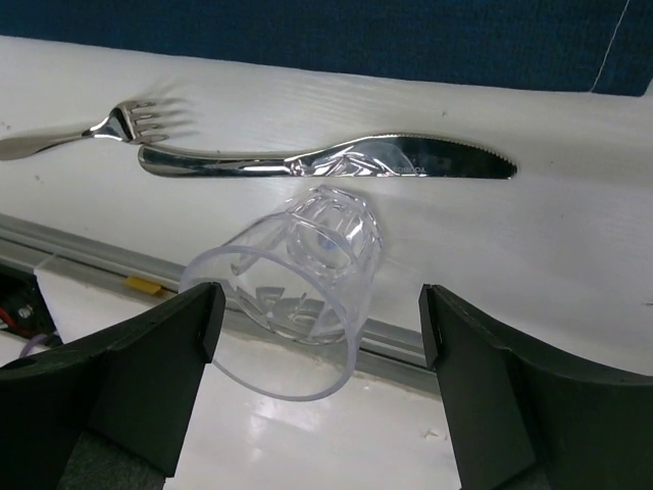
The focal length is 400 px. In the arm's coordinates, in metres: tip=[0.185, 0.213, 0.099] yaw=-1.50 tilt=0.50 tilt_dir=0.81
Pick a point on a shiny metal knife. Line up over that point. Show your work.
Shiny metal knife: at (395, 153)
Spot straight below the gripper: (382, 203)
Offset right in the picture ≈ 0.005 m
Offset up in the picture ≈ 0.029 m
Picture right, in the arm's axes = (cos(yaw), sin(yaw)) = (cos(-1.50), sin(-1.50)) = (0.071, -0.997)
Picture up, in the arm's axes = (-sin(yaw), cos(yaw)) = (0.997, 0.071)
Move = offset right × picture right + offset up × picture up = 0.005 × (0.071, -0.997) + 0.029 × (0.997, 0.071) = (0.029, -0.003) m
Target = tip + move = (0.185, 0.213) + (0.029, -0.003) = (0.214, 0.210) m
Length of the move = √(0.029² + (-0.003)²) = 0.029 m
Already lined up (within 0.02 m)? 0.029 ≥ 0.02, so no
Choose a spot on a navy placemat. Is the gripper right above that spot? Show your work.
Navy placemat: at (536, 45)
Spot straight below the gripper: (382, 203)
Offset right in the picture ≈ 0.061 m
Offset up in the picture ≈ 0.081 m
Picture right, in the arm's axes = (cos(yaw), sin(yaw)) = (cos(-1.50), sin(-1.50)) = (0.071, -0.997)
Picture up, in the arm's axes = (-sin(yaw), cos(yaw)) = (0.997, 0.071)
Move = offset right × picture right + offset up × picture up = 0.061 × (0.071, -0.997) + 0.081 × (0.997, 0.071) = (0.085, -0.055) m
Target = tip + move = (0.185, 0.213) + (0.085, -0.055) = (0.270, 0.158) m
Length of the move = √(0.085² + (-0.055)²) = 0.101 m
Lined up (within 0.02 m)? 0.101 ≥ 0.02, so no
